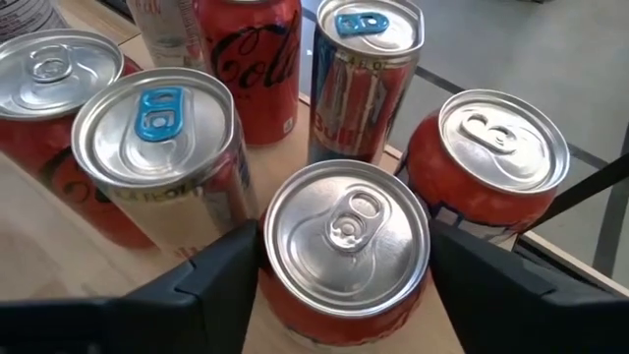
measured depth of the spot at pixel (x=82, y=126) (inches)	4.0
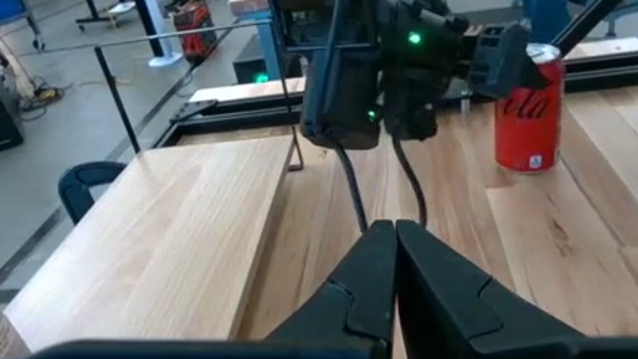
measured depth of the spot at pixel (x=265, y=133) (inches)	26.7
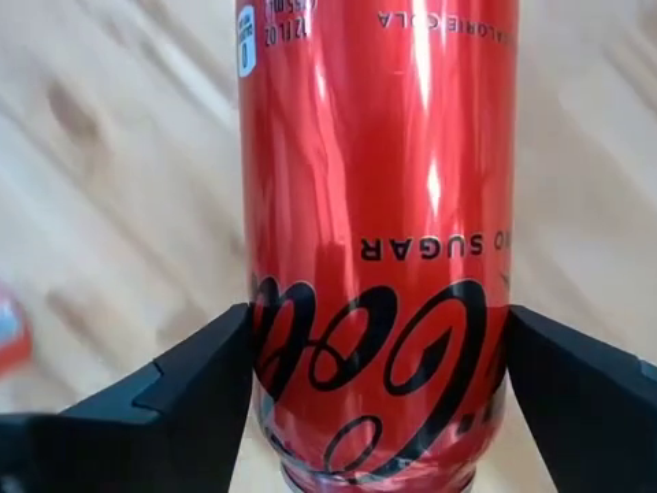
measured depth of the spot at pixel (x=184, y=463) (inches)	2.6
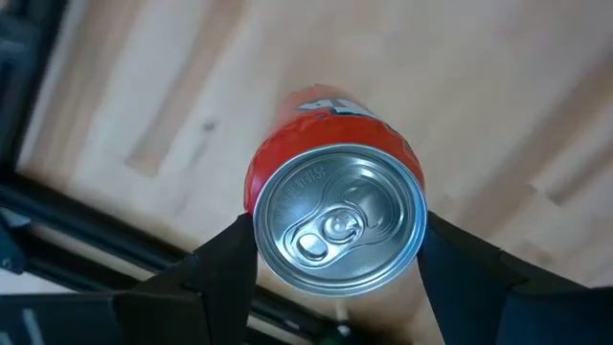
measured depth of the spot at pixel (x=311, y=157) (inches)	3.4
